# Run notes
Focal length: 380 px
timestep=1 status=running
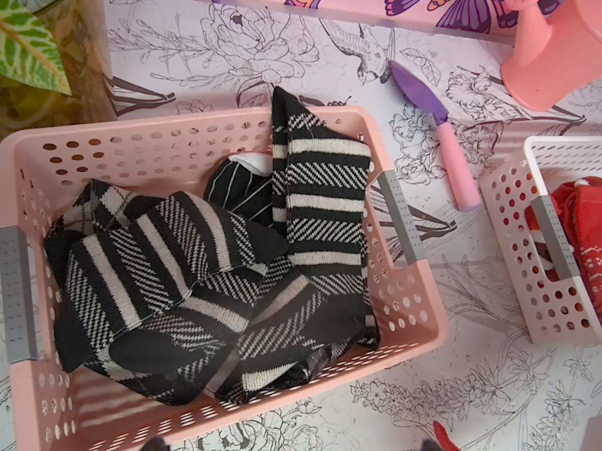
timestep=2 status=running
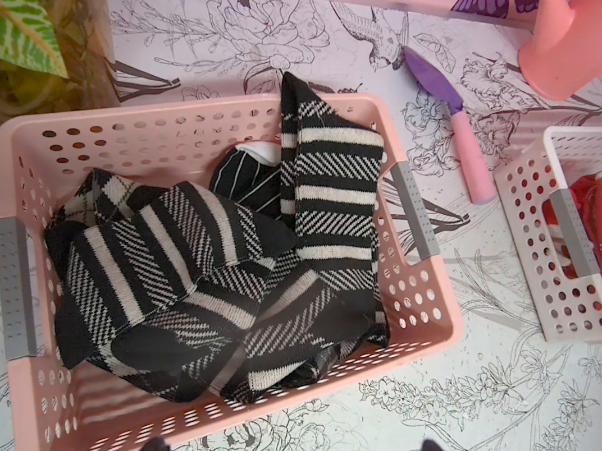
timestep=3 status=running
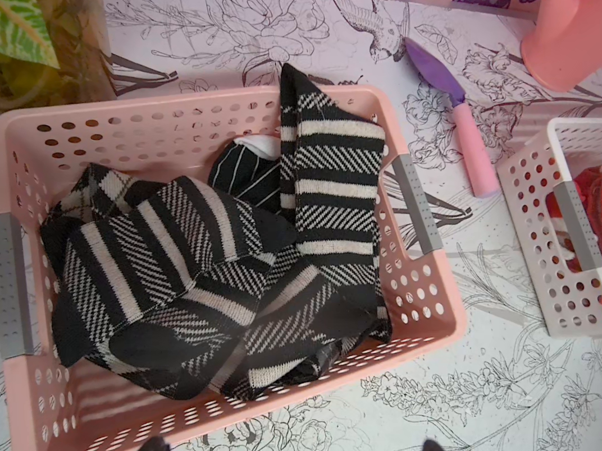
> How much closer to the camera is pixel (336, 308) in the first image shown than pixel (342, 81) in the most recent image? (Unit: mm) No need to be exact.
124
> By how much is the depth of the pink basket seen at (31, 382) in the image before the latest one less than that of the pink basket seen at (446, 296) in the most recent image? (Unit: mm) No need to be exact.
89
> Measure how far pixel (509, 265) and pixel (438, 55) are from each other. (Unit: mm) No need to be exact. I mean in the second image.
270
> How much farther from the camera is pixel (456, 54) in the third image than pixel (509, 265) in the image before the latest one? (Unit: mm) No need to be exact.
81
